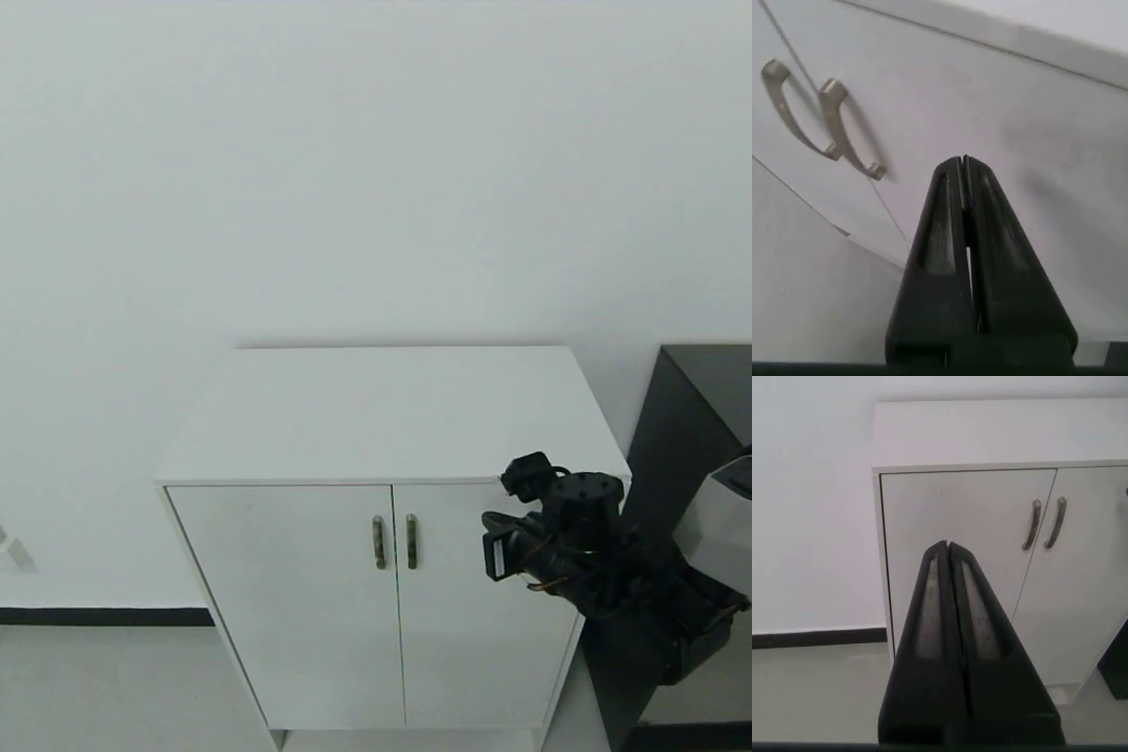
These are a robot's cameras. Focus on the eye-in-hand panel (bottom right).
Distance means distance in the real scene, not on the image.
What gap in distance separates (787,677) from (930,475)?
2.824 ft

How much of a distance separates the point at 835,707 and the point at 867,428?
0.76 m

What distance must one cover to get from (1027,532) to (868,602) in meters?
0.59

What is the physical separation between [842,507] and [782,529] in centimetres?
15.7

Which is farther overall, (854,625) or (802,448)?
(854,625)

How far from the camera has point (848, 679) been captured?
3.366 feet

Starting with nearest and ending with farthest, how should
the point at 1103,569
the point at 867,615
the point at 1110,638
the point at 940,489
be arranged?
the point at 940,489 → the point at 1103,569 → the point at 1110,638 → the point at 867,615

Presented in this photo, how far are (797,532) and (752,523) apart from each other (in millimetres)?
101

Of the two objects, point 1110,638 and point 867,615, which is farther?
point 867,615

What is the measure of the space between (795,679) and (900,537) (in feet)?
2.45

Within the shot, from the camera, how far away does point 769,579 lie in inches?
34.87

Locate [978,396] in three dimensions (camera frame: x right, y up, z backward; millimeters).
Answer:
(72, 323, -665)

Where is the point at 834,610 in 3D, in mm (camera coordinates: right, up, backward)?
(-317, -138, -1001)

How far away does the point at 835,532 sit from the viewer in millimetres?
814

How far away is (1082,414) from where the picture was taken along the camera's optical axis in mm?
610

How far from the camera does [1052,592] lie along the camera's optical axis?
0.66 m

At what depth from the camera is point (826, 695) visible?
987 mm

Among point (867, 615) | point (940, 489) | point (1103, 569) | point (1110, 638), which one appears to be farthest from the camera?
point (867, 615)

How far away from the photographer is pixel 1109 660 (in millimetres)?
1031

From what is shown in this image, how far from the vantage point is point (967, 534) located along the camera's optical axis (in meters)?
0.52

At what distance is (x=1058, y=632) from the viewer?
751 millimetres

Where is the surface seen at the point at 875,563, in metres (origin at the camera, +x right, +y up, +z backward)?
(-0.170, 0.002, -0.895)
